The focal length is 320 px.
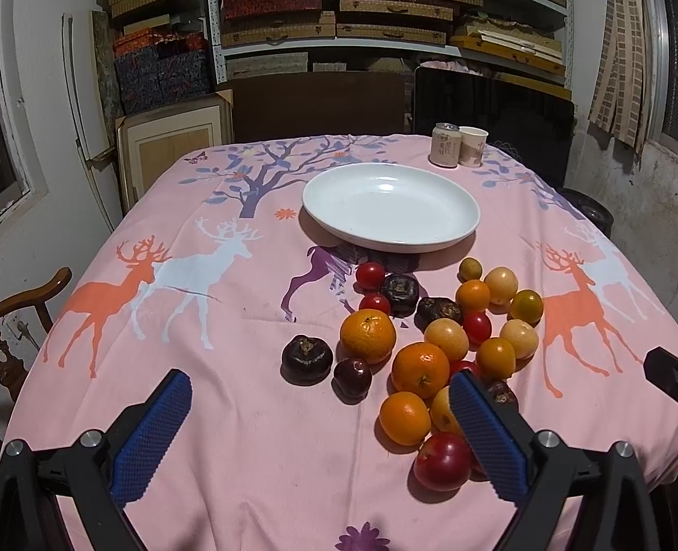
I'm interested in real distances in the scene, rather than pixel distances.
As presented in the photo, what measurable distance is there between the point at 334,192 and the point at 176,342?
32.6 cm

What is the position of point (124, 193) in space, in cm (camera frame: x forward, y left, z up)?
(136.8, 114.5, 45.3)

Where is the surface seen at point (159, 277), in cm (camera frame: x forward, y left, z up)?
(34.2, 22.0, -0.2)

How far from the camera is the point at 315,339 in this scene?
265 millimetres

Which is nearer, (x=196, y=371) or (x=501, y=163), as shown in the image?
(x=196, y=371)

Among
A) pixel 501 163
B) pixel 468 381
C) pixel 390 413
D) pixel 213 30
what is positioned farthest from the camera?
pixel 213 30

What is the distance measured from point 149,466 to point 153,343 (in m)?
0.241

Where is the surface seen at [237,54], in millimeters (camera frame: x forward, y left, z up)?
(1180, 464, 1066)

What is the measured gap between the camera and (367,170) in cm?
52.8

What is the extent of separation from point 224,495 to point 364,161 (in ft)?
2.047

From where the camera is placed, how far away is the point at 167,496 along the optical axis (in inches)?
6.00

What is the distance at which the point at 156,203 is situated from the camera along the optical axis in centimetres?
49.1

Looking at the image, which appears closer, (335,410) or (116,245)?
(335,410)

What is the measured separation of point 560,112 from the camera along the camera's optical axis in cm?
125.2

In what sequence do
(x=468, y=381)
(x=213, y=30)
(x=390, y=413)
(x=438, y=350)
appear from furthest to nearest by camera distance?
1. (x=213, y=30)
2. (x=438, y=350)
3. (x=390, y=413)
4. (x=468, y=381)

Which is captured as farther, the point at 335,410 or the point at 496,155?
the point at 496,155

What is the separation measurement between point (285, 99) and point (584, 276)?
139.6cm

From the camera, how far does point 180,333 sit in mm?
277

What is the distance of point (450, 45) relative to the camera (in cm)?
119.0

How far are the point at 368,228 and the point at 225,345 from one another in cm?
24.0

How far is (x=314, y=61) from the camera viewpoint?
126.7cm

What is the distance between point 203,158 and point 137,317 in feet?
1.736

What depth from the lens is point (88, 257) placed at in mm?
1170
